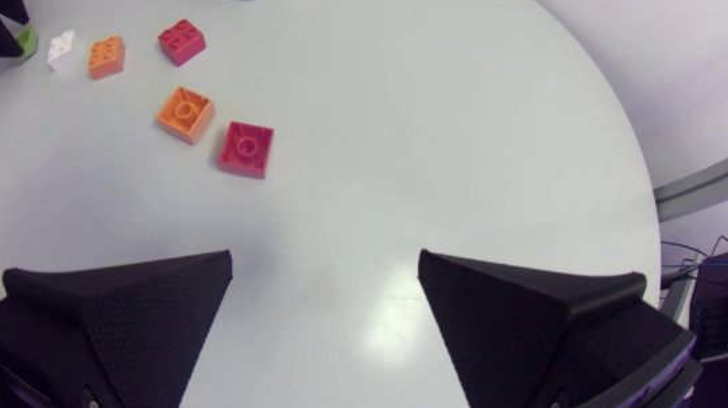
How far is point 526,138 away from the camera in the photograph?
298 millimetres

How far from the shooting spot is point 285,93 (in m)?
0.229

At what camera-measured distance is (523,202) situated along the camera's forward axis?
0.907ft

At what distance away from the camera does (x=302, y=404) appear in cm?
18.4

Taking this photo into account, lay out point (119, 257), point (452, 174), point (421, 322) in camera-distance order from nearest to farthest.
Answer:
point (119, 257) < point (421, 322) < point (452, 174)

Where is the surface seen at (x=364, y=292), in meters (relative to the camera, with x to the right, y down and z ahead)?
(0.001, 0.064, 0.214)

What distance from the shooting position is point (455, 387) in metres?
0.218

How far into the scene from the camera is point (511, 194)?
27.3 cm

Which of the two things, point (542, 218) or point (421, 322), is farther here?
point (542, 218)

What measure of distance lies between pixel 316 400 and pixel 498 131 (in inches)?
11.42

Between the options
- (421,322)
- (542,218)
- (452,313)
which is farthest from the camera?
(542,218)

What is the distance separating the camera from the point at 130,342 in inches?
1.73

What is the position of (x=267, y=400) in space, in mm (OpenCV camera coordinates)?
(-63, 142, 178)

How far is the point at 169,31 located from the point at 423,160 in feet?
0.809

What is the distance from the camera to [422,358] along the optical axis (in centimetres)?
21.6

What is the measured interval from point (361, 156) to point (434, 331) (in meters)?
0.150

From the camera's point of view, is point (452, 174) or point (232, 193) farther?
point (452, 174)

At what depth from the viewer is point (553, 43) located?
1.254 feet

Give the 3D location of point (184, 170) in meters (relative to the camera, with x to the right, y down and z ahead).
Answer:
(-0.130, -0.023, 0.194)

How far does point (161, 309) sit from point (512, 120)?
13.32 inches

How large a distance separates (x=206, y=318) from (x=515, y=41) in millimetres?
450

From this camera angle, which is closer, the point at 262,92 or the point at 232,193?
the point at 232,193

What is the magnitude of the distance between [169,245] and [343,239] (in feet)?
0.410
